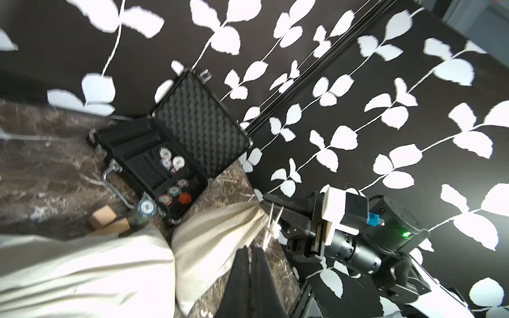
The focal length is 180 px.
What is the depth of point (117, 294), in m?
0.241
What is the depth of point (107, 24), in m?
0.379
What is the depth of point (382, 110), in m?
0.699
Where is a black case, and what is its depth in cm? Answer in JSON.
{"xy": [189, 125], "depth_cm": 60.4}
